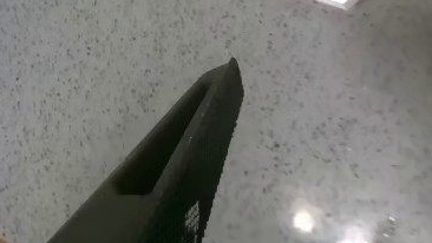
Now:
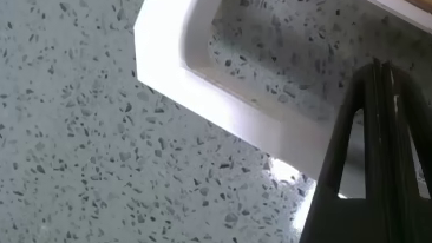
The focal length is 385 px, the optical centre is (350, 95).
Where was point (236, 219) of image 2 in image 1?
[230, 43]
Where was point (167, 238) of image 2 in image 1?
[196, 60]
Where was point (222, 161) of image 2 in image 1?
[223, 15]
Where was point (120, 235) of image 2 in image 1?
[173, 64]
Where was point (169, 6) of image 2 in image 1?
out of view
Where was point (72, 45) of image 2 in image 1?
out of view
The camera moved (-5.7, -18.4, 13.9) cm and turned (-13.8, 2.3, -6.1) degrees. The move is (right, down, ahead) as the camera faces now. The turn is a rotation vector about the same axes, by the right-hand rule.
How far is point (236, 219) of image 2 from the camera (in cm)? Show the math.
In image 1: (230, 43)
Lens distortion: small
Corrected for the turn = (230, 43) rotated by (13.8, -2.3, 6.1) degrees = (216, -73)
Shift in y = -73 - 219 = -292 px
Pixels from centre = -73 - 95 = -168 px
Depth = (focal length * move down - pixels from centre * move ahead) / shift = (385 * (-18.4) - (-168) * 13.9) / (-292) = (-7084 - (-2335.2)) / (-292) = -4748.8 / (-292) = 16.3 cm
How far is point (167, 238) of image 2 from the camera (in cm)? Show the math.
In image 1: (196, 60)
Lens distortion: small
Corrected for the turn = (196, 60) rotated by (13.8, -2.3, 6.1) degrees = (178, -58)
Shift in y = -58 - 238 = -296 px
Pixels from centre = -58 - 95 = -153 px
Depth = (focal length * move down - pixels from centre * move ahead) / shift = (385 * (-18.4) - (-153) * 13.9) / (-296) = (-7084 - (-2126.7)) / (-296) = -4957.3 / (-296) = 16.7 cm
